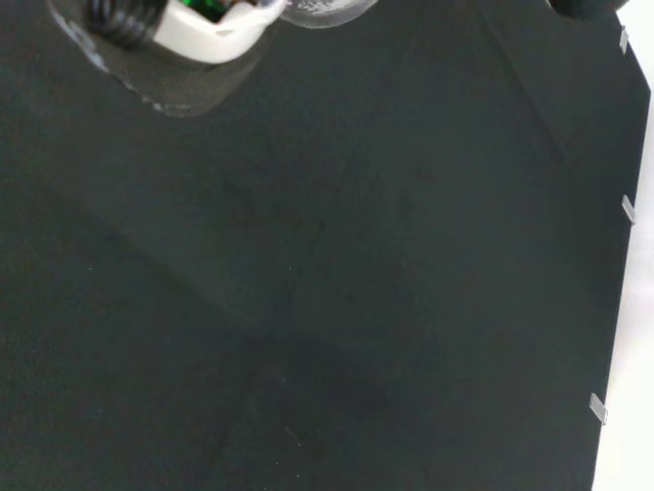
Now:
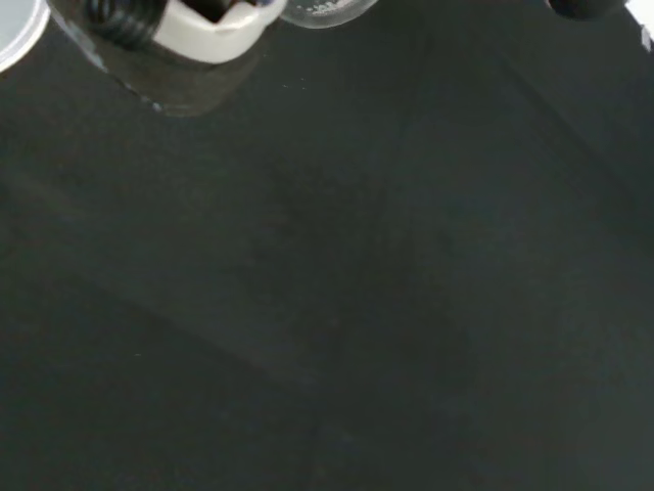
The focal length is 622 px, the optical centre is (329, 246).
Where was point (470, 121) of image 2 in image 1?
[450, 90]
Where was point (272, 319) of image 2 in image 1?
[232, 256]
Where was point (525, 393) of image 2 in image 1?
[452, 361]
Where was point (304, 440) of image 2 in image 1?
[244, 378]
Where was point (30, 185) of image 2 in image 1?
[3, 73]
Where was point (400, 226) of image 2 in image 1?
[368, 184]
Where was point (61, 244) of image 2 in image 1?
[28, 143]
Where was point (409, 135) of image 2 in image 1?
[391, 93]
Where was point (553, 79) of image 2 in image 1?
[533, 63]
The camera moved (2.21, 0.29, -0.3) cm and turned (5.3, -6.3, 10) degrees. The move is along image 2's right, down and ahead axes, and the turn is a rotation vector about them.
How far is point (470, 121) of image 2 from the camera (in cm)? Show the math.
Same point in image 1: (450, 90)
Lens distortion: small
With the camera's turn undone = (450, 90) rotated by (-5.3, 6.3, -10) degrees = (495, 122)
Shift in x = 495 - 470 = 25 px
Pixels from centre = 495 - 329 = 166 px
Depth = (focal length * move right - pixels from centre * move ahead) / shift = (622 * 2.21 - 166 * (-0.3)) / 25 = (1374.62 - (-49.8)) / 25 = 1424.42 / 25 = 57.0 cm
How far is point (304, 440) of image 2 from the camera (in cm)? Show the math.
Same point in image 1: (244, 378)
Lens distortion: small
With the camera's turn undone = (244, 378) rotated by (-5.3, 6.3, -10) degrees = (341, 445)
Shift in x = 341 - 304 = 37 px
Pixels from centre = 341 - 329 = 12 px
Depth = (focal length * move right - pixels from centre * move ahead) / shift = (622 * 2.21 - 12 * (-0.3)) / 37 = (1374.62 - (-3.6)) / 37 = 1378.22 / 37 = 37.2 cm
